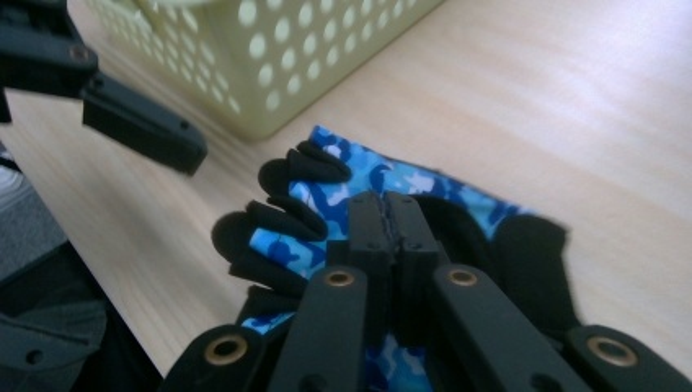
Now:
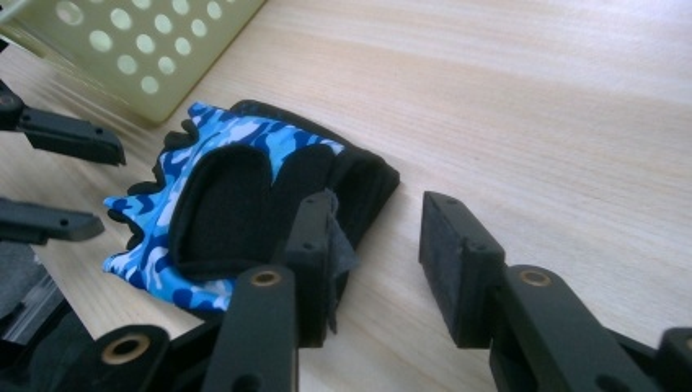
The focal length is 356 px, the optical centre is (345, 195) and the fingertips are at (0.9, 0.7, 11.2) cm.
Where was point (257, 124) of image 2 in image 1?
[428, 178]
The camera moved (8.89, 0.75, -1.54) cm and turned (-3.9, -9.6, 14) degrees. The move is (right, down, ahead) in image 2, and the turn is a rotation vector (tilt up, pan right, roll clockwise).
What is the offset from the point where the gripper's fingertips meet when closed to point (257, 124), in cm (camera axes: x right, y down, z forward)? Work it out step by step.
Same point in image 1: (428, 178)
Lens distortion: small
Without the rotation = (428, 178) rotated by (3.9, 9.6, -14) degrees = (484, 124)
Disparity in x = 484 − 257 = 227 px
Pixels from centre = 484 − 345 = 139 px
Depth = (focal length × move right − pixels from centre × move ahead) ÷ disparity = (356 × 8.89 − 139 × (-1.54)) ÷ 227 = (3164.84 − (-214.06)) ÷ 227 = 3378.9 ÷ 227 = 14.9 cm
Right of the camera = (x − centre x) × depth ÷ focal length = (257 − 345) × 14.9 ÷ 356 = -3.7 cm
Down from the camera = (y − centre y) × depth ÷ focal length = (124 − 195) × 14.9 ÷ 356 = -3.0 cm
From the fingertips = (right, down, depth) − fingertips = (-3.7, -3.0, 14.9) − (0.9, 0.7, 11.2) = (-4.6, -3.7, 3.7) cm
Between the fingers? no
